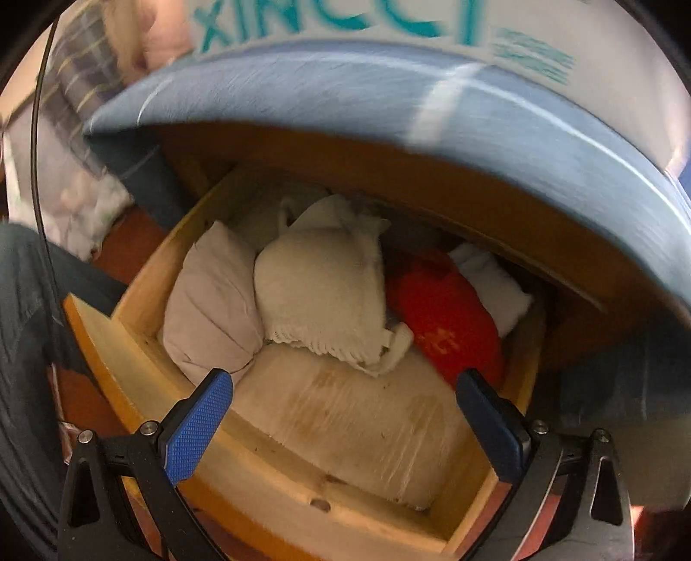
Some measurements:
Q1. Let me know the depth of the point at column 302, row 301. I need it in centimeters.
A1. Approximately 19.6cm.

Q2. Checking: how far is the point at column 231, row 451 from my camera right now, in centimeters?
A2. It's roughly 13.8cm from the lens.

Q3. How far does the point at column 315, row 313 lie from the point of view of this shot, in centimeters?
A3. That's 19.1cm.

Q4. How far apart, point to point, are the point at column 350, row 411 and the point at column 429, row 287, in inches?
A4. That's roughly 4.9in.

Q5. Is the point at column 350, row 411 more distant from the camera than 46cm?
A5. nope

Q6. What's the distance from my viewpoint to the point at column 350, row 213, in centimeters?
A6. Maybe 24.8cm.

